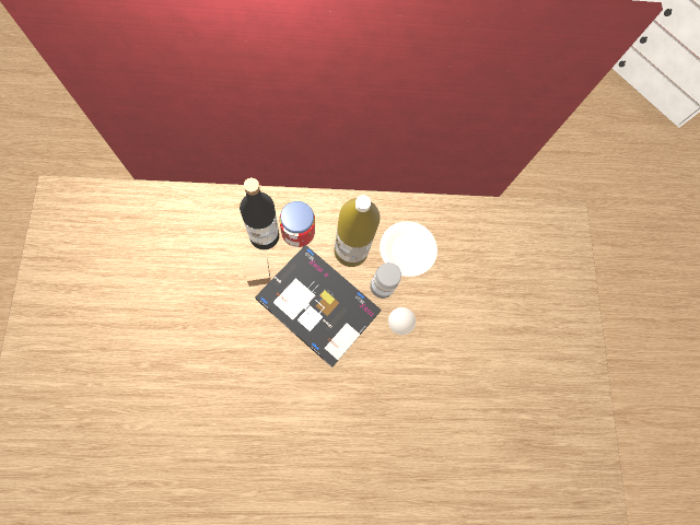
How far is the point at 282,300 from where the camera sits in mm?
1210

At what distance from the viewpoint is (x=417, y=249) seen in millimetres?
1302

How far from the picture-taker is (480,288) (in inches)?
50.76

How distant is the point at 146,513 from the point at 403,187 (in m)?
1.41

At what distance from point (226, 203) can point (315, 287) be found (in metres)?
0.33

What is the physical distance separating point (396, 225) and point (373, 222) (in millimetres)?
266

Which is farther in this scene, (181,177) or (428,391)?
(181,177)

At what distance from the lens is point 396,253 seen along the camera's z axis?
1.29m

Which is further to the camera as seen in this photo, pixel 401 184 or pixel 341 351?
pixel 401 184

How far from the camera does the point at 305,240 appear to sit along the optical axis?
124.0 cm

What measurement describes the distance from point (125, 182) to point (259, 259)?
1.393 feet

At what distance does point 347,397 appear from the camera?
118.6 cm

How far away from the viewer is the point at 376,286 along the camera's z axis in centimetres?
118.2

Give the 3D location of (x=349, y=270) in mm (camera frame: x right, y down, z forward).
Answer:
(-1, 21, 1276)

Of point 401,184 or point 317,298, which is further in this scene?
point 401,184

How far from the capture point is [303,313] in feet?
3.95

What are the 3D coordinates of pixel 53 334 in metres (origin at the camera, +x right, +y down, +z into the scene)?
(-0.696, 0.168, 1.177)
